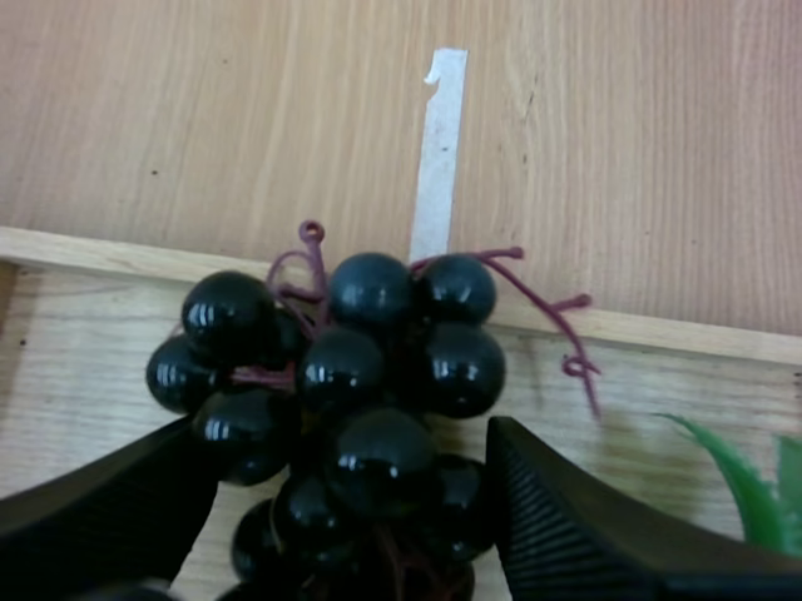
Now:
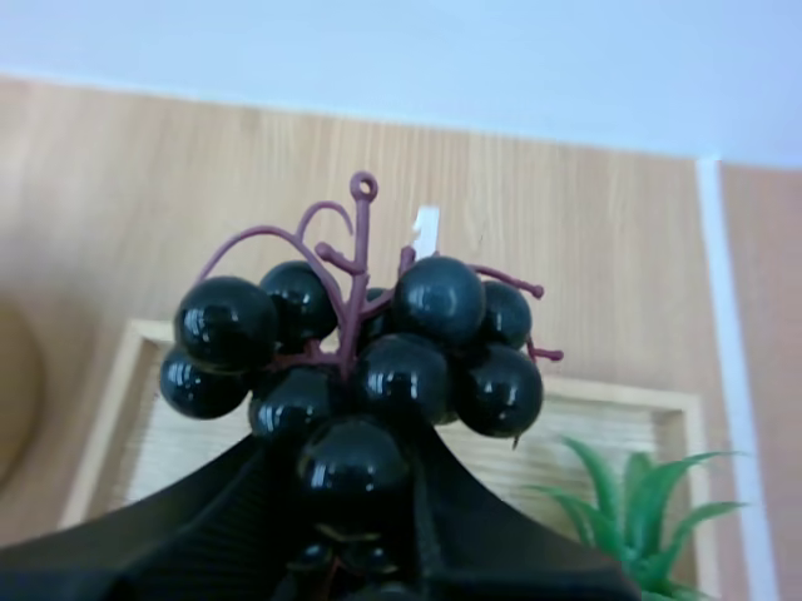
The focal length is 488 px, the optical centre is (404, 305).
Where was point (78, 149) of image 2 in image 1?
out of view
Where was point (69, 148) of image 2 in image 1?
out of view
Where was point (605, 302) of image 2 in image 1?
[721, 199]
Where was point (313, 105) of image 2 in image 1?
out of view
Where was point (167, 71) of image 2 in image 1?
out of view
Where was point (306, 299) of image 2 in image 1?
moved
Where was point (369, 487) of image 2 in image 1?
on the gripper
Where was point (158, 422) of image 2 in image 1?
[25, 384]
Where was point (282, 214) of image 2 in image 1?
[220, 58]
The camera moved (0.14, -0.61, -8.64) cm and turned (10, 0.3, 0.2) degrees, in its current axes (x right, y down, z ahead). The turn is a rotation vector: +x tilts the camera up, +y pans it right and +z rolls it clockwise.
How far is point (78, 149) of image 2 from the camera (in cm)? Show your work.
Match in image 1: out of view, so can't triangulate
Estimated depth ≈ 27.7 cm
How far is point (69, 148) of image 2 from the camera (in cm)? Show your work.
Match in image 1: out of view, so can't triangulate
Estimated depth ≈ 27.7 cm
